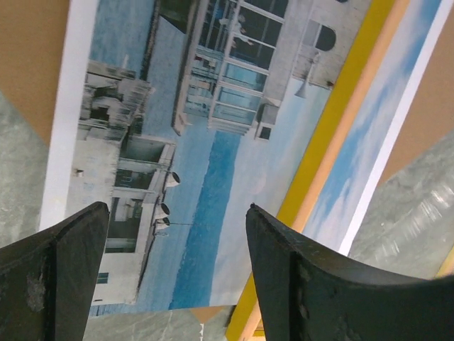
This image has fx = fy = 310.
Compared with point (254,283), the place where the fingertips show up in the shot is higher.
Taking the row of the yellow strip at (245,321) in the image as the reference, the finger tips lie above it.
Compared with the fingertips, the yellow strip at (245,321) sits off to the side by 0.058 m to the right.
